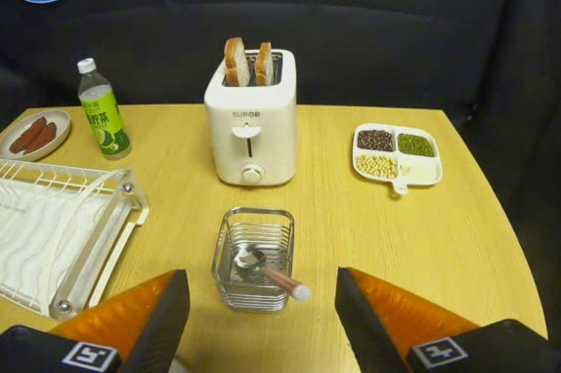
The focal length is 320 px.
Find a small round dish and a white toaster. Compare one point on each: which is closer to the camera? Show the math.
Small round dish: pixel (56, 117), depth ≈ 65.9 cm
White toaster: pixel (251, 112), depth ≈ 39.3 cm
Comparison: 39.3 < 65.9
Closer: white toaster
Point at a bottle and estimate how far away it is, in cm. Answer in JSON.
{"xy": [99, 103], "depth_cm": 47.2}
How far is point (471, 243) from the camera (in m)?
0.36
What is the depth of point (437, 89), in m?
0.78
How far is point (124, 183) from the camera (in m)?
0.39
